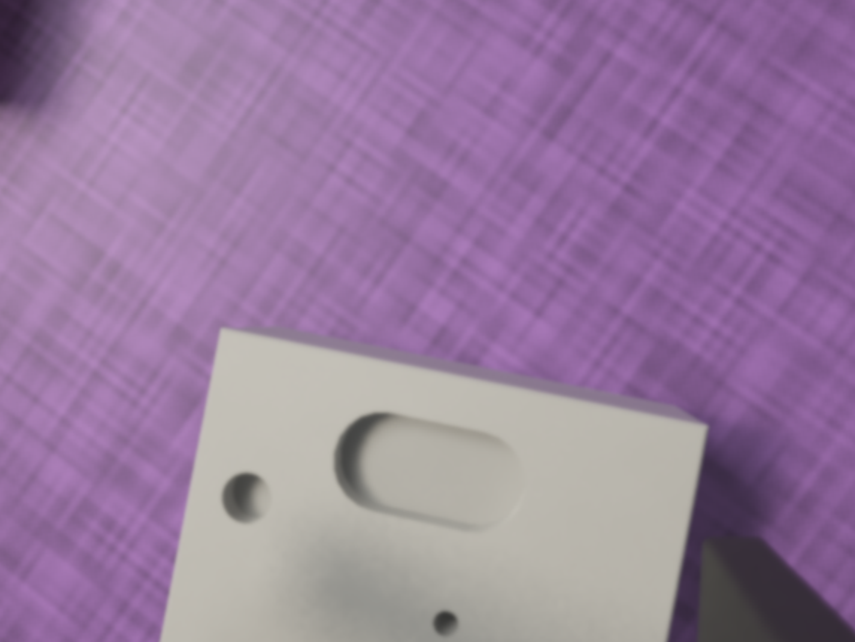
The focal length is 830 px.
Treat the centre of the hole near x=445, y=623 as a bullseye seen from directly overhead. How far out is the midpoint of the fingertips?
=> Approximately 0.8 inches
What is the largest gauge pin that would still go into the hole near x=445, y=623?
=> Approximately 0.2 inches
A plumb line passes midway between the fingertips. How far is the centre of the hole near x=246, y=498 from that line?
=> Approximately 1.1 inches
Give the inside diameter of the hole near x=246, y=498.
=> Approximately 0.4 inches
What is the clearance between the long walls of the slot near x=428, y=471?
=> Approximately 0.7 inches
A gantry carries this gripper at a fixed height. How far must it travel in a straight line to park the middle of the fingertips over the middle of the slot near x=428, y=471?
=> Approximately 0.4 inches
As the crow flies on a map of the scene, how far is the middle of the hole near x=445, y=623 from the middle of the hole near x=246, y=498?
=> Approximately 1.7 inches
